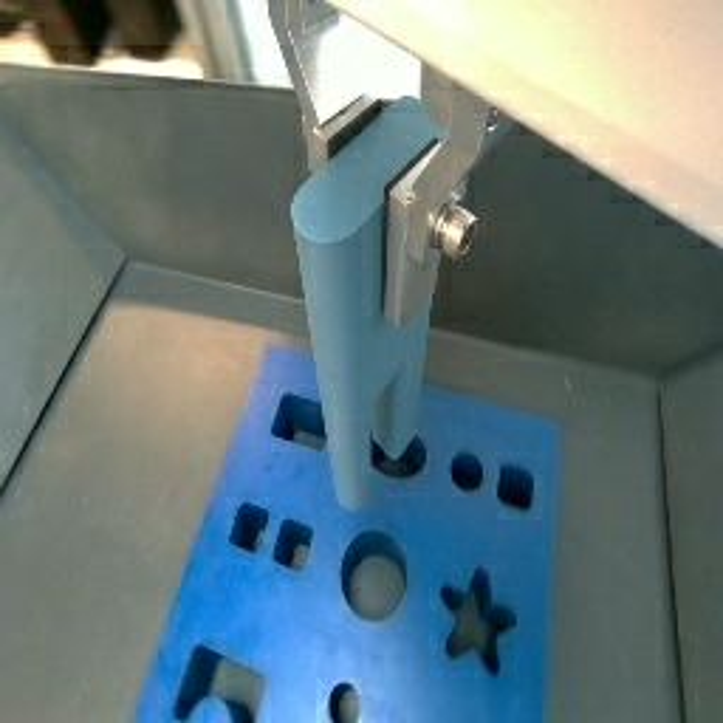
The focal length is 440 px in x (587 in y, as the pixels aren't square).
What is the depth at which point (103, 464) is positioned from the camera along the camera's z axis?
38.4cm

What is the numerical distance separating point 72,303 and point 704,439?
56.2cm

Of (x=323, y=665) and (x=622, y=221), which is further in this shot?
(x=622, y=221)

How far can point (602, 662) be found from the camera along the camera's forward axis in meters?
0.293

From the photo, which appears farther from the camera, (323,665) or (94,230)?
(94,230)

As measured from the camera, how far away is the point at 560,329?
0.374 m

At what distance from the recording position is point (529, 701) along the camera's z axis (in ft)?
0.808

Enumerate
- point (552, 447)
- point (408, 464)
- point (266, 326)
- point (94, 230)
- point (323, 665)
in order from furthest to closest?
point (94, 230), point (266, 326), point (408, 464), point (552, 447), point (323, 665)

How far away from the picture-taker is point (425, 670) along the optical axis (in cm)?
25.7

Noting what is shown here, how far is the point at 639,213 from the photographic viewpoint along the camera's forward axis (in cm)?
30.6

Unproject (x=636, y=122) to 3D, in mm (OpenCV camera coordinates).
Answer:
(40, -25, 62)

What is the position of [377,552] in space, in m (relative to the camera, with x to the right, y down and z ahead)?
(0.017, 0.105, 0.323)

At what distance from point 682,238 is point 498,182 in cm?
12.8

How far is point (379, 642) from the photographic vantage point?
26.5 centimetres

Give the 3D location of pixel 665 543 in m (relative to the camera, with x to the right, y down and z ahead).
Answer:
(0.228, 0.100, 0.320)

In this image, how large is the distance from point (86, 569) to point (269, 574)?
17.0 centimetres

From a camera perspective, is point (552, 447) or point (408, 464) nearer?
point (552, 447)

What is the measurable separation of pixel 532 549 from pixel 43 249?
18.90 inches

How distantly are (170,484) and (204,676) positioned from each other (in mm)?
127

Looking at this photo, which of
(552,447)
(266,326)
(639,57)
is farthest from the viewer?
(266,326)

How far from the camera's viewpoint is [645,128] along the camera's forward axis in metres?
0.062

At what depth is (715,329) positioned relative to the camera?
1.089 ft

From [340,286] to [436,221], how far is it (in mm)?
30
